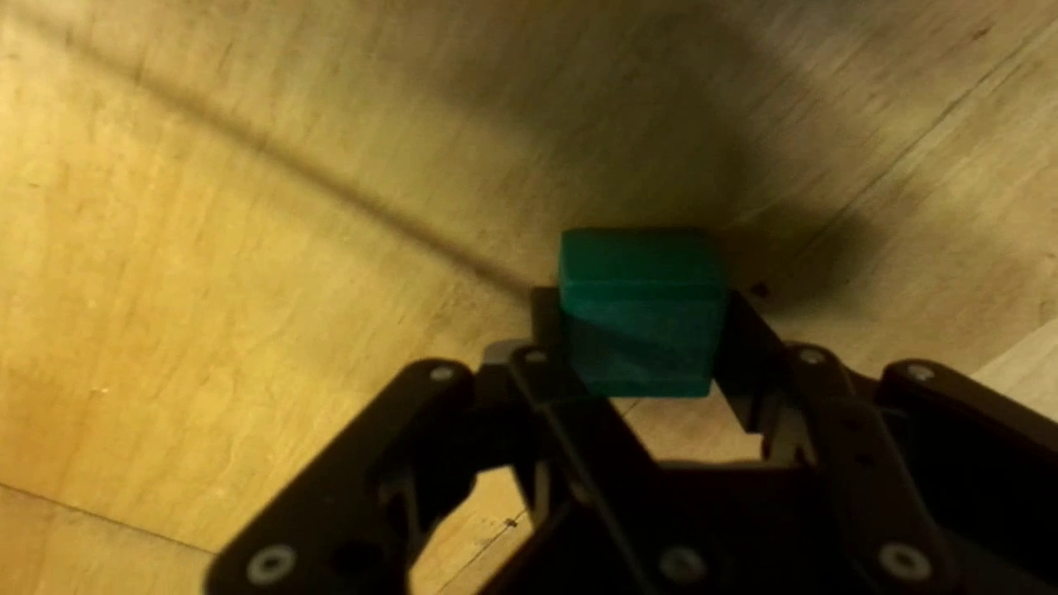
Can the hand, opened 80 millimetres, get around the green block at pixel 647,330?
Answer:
Yes.
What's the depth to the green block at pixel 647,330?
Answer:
0.149 metres.
